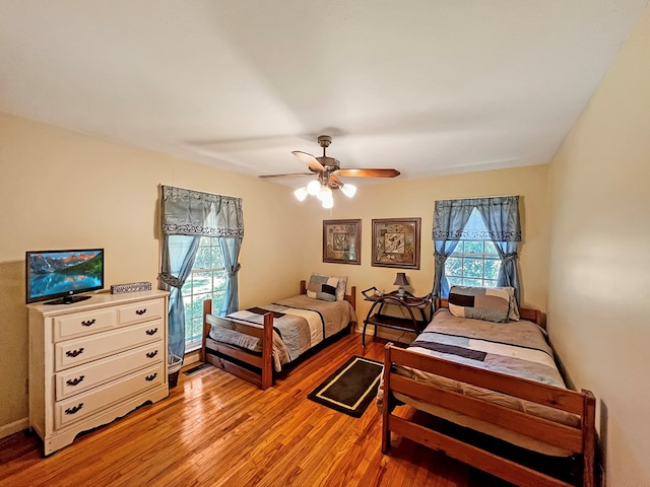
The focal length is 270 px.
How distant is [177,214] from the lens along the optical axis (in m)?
2.92

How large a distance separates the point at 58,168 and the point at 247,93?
1791 mm

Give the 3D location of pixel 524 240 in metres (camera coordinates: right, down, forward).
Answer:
(2.33, -0.03, 3.14)

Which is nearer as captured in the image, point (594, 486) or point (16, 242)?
point (594, 486)

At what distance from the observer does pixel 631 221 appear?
3.80 feet

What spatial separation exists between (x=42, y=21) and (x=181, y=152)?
1.73 metres

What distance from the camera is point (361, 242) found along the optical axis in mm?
4254

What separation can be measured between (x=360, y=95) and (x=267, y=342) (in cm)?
227

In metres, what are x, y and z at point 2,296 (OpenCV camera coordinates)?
(-2.34, 0.39, 1.95)

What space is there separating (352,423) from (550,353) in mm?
1757

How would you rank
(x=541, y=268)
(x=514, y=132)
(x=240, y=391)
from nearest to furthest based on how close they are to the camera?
(x=514, y=132) < (x=240, y=391) < (x=541, y=268)

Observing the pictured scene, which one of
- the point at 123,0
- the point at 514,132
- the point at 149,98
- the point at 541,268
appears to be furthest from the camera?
the point at 541,268

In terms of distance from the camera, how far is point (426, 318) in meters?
3.68

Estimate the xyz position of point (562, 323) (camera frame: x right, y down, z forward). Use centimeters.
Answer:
(199, 67, 226)

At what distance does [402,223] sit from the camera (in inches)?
153

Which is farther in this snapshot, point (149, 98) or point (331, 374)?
point (331, 374)

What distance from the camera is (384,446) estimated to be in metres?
1.86

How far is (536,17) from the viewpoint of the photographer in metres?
1.07

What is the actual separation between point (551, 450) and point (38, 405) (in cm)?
331

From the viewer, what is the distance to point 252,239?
389 centimetres

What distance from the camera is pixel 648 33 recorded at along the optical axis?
1012mm

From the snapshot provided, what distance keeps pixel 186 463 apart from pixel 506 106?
3152mm
